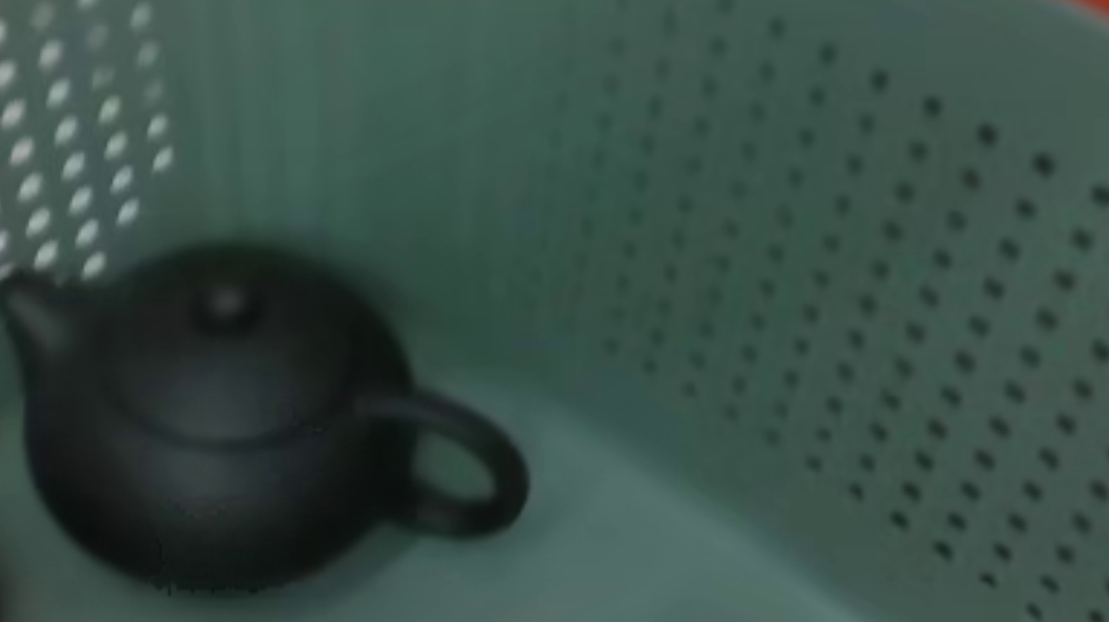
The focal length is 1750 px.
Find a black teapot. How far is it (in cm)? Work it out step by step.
Position in the image: (230, 412)
Edges: (26, 445), (425, 392)
Span in the image = √((425 − 26)² + (445 − 392)²) = 403 px
Real span ≈ 8.4 cm
Depth = focal length × real span / span in the image = 1750 × 8.4 / 403 = 36.5 cm
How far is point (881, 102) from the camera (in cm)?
30.0
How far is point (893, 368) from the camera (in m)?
0.33
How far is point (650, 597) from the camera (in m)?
0.38
